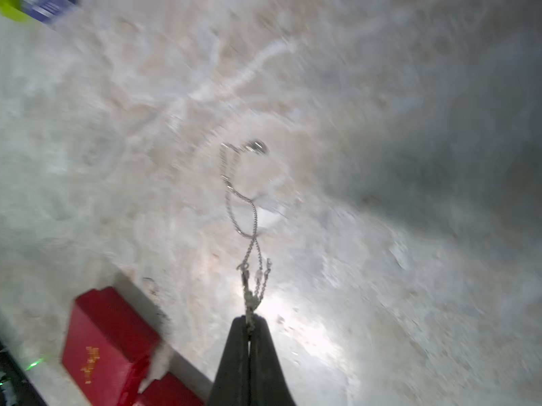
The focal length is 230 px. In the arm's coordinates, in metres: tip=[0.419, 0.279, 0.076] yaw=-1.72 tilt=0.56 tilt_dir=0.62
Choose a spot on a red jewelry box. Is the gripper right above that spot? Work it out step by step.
Red jewelry box: at (110, 343)
Where the gripper would land: (287, 273)
Offset right in the picture ~ -0.141 m
Offset up in the picture ~ -0.068 m
Picture right, in the arm's axes = (cos(yaw), sin(yaw)) = (cos(-1.72), sin(-1.72)) = (-0.149, -0.989)
Picture up, in the arm's axes = (-sin(yaw), cos(yaw)) = (0.989, -0.149)
Move = offset right * picture right + offset up * picture up = -0.141 * (-0.149, -0.989) + (-0.068) * (0.989, -0.149) = (-0.046, 0.150) m
New position = tip + move = (0.419, 0.279) + (-0.046, 0.150) = (0.373, 0.429) m
Length of the move = sqrt((-0.046)**2 + 0.150**2) = 0.157 m
Lined up (within 0.02 m)? 0.157 >= 0.02, so no
